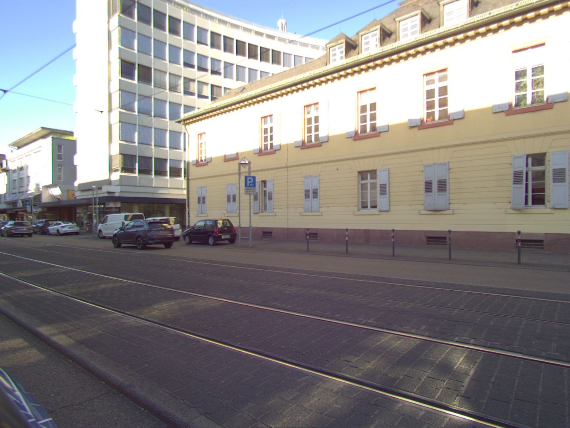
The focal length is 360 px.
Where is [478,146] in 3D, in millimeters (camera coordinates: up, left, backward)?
(2693, -7996, -14333)

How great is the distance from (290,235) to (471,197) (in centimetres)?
1018

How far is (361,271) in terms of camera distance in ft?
31.1

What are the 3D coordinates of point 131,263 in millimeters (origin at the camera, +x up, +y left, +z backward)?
(-1599, 5111, -12044)

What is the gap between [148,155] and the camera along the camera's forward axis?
39375 mm

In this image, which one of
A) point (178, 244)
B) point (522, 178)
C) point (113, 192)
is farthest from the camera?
point (113, 192)

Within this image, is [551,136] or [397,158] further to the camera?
[397,158]

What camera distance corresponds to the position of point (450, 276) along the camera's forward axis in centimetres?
841

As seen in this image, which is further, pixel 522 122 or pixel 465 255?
pixel 522 122

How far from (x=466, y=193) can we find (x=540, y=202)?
4560mm

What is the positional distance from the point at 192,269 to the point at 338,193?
10.8 meters

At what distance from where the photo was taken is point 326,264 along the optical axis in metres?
11.5

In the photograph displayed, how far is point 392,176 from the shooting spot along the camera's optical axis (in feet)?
55.3

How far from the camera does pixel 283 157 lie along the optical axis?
21.5 metres

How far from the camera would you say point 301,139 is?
20586mm

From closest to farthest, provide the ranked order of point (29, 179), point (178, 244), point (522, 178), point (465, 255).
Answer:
point (465, 255)
point (522, 178)
point (178, 244)
point (29, 179)

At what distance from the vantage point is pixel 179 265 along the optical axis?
11.0 m

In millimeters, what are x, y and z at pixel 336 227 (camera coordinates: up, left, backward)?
(-705, -2778, -19019)

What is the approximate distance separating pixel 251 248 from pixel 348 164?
6571 millimetres

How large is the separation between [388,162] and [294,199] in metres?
6.16

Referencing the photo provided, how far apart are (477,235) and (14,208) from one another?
73047 millimetres

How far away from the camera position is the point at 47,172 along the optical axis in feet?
170

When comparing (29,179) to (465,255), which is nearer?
(465,255)
